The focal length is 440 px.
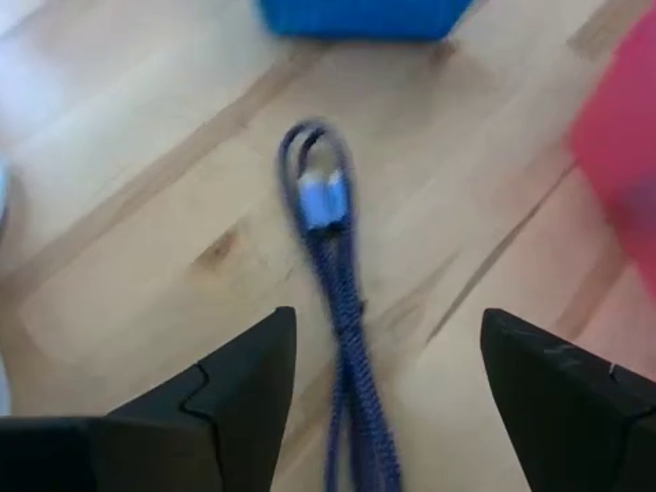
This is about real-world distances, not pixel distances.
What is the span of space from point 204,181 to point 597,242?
0.171 meters

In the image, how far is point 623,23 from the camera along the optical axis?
23.1cm

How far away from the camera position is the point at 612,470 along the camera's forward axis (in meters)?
0.060

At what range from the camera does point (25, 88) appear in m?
0.197

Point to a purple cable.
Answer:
[346,328]

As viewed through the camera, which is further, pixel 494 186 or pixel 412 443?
pixel 494 186

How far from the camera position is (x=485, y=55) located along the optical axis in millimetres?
218

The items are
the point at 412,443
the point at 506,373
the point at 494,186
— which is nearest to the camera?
the point at 506,373

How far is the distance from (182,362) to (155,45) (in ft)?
0.477

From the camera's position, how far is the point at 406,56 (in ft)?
0.705

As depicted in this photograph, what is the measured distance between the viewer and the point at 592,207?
192mm

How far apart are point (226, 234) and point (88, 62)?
0.346 ft

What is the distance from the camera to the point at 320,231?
0.560ft

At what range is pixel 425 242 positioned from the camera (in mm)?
182

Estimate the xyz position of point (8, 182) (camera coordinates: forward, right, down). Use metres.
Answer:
(0.181, -0.127, -0.025)

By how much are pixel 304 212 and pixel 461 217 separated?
2.66 inches

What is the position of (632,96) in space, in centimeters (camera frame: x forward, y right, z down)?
(15.6, 11.2, -5.5)

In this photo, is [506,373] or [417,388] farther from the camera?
[417,388]
